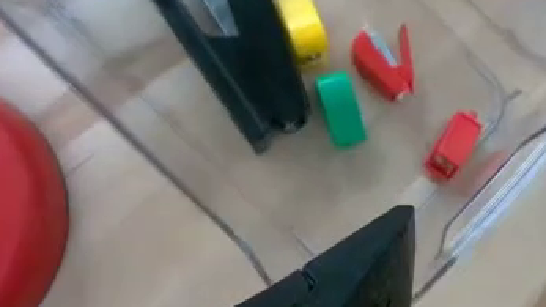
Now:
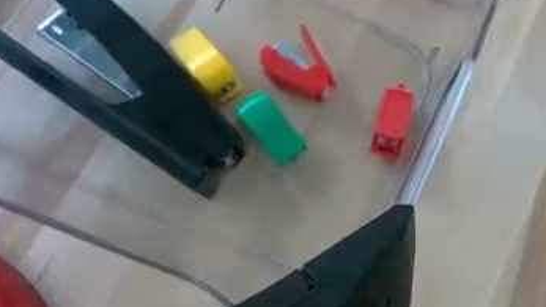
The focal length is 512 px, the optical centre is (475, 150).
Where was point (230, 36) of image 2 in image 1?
[332, 9]
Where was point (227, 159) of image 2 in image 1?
[288, 124]
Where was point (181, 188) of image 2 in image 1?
[236, 134]
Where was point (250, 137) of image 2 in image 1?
[317, 111]
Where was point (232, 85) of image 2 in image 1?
[317, 55]
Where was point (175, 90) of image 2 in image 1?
[268, 42]
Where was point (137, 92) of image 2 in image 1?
[234, 31]
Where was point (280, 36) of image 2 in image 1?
[379, 27]
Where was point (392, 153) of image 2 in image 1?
[443, 174]
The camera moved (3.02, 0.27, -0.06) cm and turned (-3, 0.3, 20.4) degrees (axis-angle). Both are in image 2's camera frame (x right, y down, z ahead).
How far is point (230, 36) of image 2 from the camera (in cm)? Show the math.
Match in image 1: (332, 9)
Lens distortion: small
Corrected for the turn = (332, 9) rotated by (3, -0.3, -20.4) degrees = (282, 41)
Parallax in x = 282 - 230 = 52 px
Pixels from centre = 282 - 475 = -193 px
Depth = (focal length * move right - pixels from centre * move ahead) / parallax = (512 * 3.02 - (-193) * (-0.06)) / 52 = (1546.24 - 11.58) / 52 = 1534.66 / 52 = 29.5 cm
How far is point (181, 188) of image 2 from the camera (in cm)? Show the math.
Match in image 1: (236, 134)
Lens distortion: small
Corrected for the turn = (236, 134) rotated by (3, -0.3, -20.4) degrees = (238, 193)
Parallax in x = 238 - 181 = 57 px
Pixels from centre = 238 - 475 = -237 px
Depth = (focal length * move right - pixels from centre * move ahead) / parallax = (512 * 3.02 - (-237) * (-0.06)) / 57 = (1546.24 - 14.22) / 57 = 1532.02 / 57 = 26.9 cm
